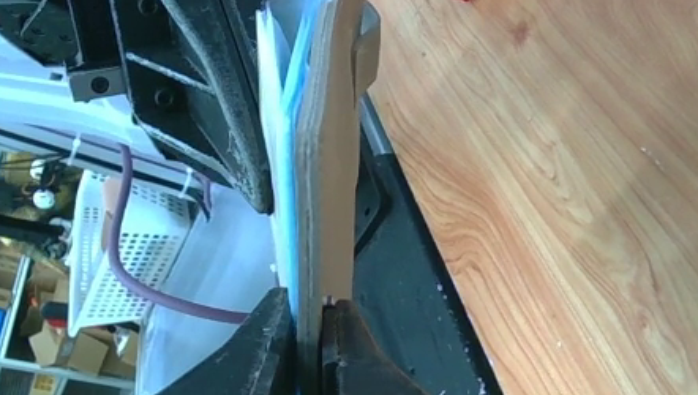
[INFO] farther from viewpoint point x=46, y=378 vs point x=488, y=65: point x=46, y=378
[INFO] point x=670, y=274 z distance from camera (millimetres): 248
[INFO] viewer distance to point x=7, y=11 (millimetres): 327
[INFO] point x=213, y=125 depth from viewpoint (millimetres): 202
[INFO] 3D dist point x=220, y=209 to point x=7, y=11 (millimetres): 502
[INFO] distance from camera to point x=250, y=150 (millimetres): 174
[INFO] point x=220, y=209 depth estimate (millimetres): 818
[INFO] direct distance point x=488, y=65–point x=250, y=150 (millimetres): 255
